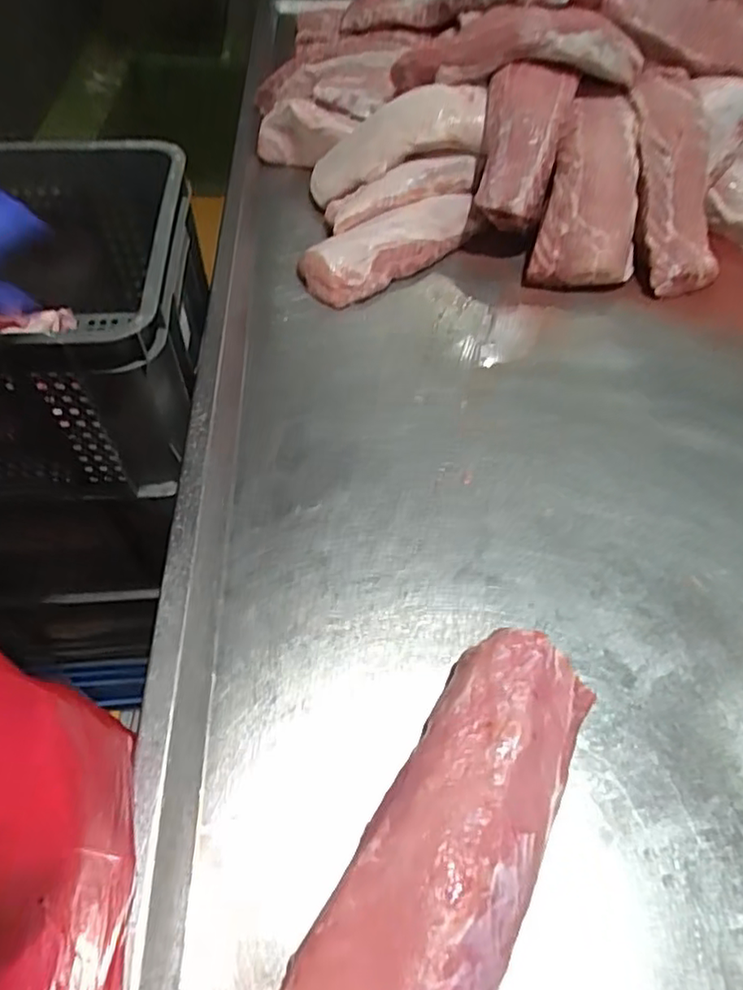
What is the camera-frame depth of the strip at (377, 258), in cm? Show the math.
Edges: (305, 288), (472, 204)
Physical span across the line of sight ≈ 27.6 cm
Span in pixels = √((472 − 305)² + (288 − 204)²) = 187 px
Focal length ≈ 630 px
Distance = focal length × physical span / span in pixels = 630 × 27.6 / 187 = 93.0 cm
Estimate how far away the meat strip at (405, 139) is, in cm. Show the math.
Edges: (313, 169), (486, 107)
Physical span across the line of sight ≈ 28.7 cm
Span in pixels = √((486 − 313)² + (169 − 107)²) = 184 px
Distance = focal length × physical span / span in pixels = 630 × 28.7 / 184 = 98.3 cm
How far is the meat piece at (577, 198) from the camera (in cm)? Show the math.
Edges: (624, 96), (575, 288)
Physical span across the line of sight ≈ 29.3 cm
Span in pixels = √((624 − 575)² + (288 − 96)²) = 198 px
Distance = focal length × physical span / span in pixels = 630 × 29.3 / 198 = 93.2 cm
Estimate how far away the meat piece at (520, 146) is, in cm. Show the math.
Edges: (547, 65), (499, 229)
Physical span across the line of sight ≈ 25.2 cm
Span in pixels = √((547 − 499)² + (229 − 65)²) = 171 px
Distance = focal length × physical span / span in pixels = 630 × 25.2 / 171 = 92.8 cm
